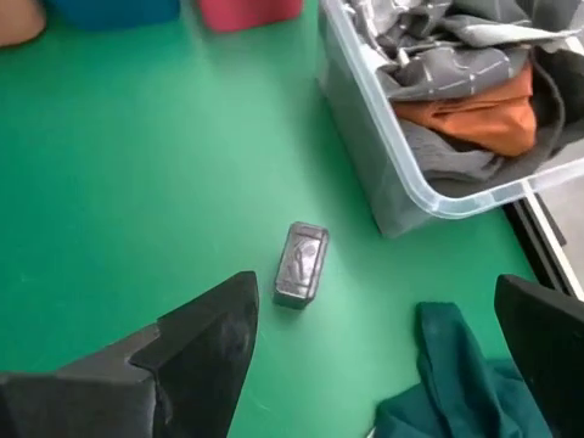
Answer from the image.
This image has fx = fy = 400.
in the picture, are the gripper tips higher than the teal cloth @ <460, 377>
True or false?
True.
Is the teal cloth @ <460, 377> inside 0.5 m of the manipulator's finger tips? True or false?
True.
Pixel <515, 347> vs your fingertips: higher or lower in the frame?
Lower.
